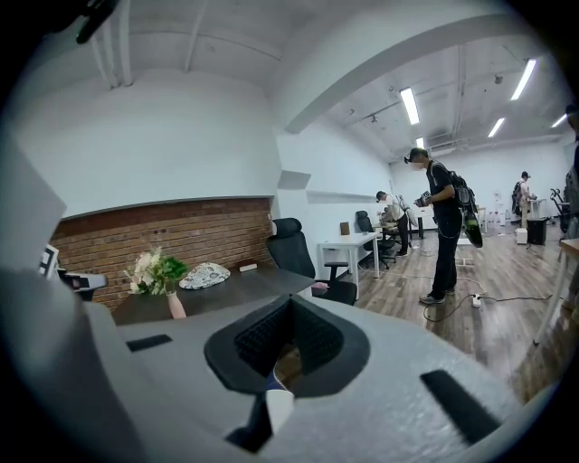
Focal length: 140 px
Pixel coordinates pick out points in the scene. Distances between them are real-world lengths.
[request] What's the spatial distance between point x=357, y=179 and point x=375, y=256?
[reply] Somewhere around 167.8 cm.
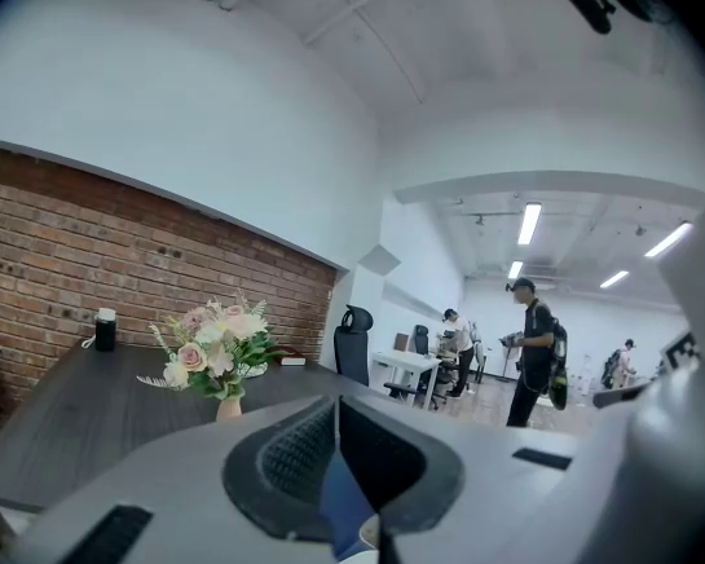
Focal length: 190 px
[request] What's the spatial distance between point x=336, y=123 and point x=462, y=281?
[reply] Somewhere around 543.7 cm.
